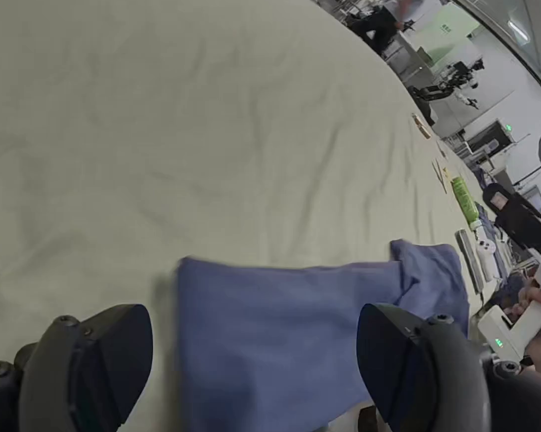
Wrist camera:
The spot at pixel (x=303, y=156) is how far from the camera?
~319 millimetres
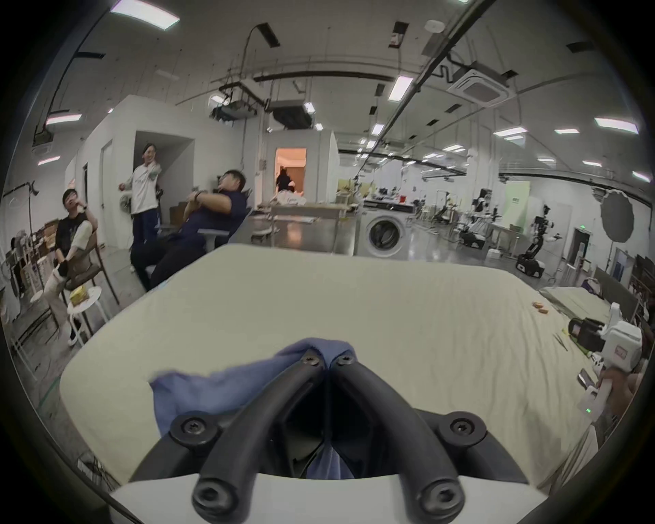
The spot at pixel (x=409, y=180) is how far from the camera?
~7121 millimetres
